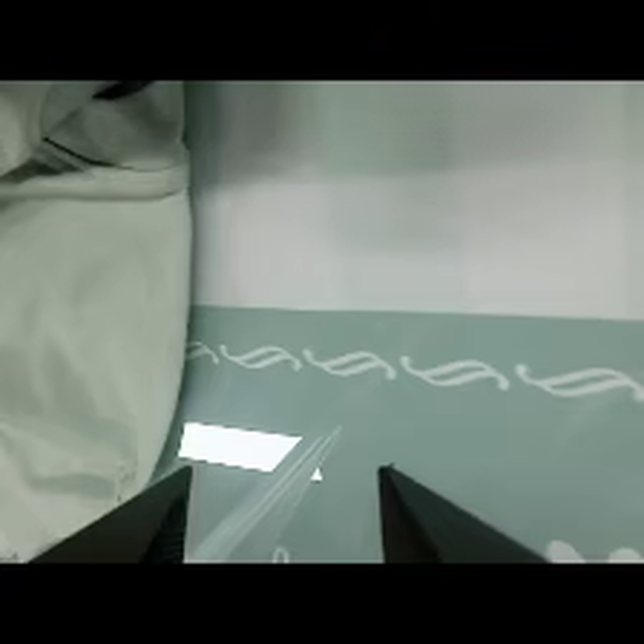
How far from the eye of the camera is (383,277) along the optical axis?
21.0cm

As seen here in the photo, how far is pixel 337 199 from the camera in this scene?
0.21 metres

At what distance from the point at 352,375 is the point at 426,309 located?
0.131ft

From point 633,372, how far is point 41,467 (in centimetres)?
28.4

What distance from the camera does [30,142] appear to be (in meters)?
0.25

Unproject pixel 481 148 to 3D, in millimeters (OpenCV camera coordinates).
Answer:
(55, -57, 179)

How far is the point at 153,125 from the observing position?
0.23m

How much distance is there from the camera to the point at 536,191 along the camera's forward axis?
6.99 inches

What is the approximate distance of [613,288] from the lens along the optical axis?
17.9 centimetres

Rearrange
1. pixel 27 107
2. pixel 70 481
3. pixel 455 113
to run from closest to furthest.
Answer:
1. pixel 455 113
2. pixel 27 107
3. pixel 70 481

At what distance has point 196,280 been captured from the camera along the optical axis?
25.1 cm

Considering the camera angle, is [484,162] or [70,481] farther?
[70,481]

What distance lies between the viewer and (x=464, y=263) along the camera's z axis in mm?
196

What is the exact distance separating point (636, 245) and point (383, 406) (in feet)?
0.31

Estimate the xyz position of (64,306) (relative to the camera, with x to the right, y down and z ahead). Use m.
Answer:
(-0.096, -0.023, 0.294)

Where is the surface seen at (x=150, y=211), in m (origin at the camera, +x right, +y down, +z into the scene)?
(-0.048, -0.054, 0.244)

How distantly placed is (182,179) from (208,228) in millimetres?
19

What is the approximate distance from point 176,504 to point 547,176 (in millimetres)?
130

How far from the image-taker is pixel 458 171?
0.18 meters

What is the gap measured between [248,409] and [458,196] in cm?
12.2

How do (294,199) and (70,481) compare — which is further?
(70,481)

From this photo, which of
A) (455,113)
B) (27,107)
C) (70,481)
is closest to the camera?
(455,113)
